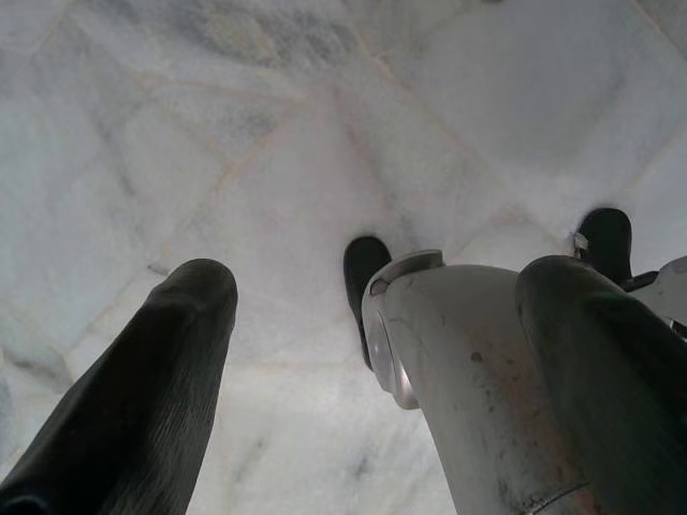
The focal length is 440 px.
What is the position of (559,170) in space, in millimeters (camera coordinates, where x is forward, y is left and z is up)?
(572, -281, 117)

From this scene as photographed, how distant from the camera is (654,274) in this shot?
497 millimetres

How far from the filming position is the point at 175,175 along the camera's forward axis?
1.882 ft

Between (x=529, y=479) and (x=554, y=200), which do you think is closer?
(x=529, y=479)

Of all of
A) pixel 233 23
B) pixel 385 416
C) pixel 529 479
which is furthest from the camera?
pixel 385 416

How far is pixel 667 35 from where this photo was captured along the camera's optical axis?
0.554m

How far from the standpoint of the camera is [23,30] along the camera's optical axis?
0.557m

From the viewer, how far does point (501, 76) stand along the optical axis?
55.7 centimetres

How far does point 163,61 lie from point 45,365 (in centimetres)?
44.8

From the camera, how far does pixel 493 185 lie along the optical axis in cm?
57.4

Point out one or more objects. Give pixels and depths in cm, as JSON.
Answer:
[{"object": "marble floor", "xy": [269, 141], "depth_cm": 56.7}]

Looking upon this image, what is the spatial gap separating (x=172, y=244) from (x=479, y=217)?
41.2 cm

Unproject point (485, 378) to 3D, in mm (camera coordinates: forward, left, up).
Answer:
(130, -41, -36)

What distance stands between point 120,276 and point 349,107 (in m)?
0.382

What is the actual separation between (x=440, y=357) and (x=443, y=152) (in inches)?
17.96

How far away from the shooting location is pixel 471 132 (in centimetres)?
56.6

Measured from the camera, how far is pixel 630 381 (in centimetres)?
6.5

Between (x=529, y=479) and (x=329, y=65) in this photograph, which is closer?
(x=529, y=479)
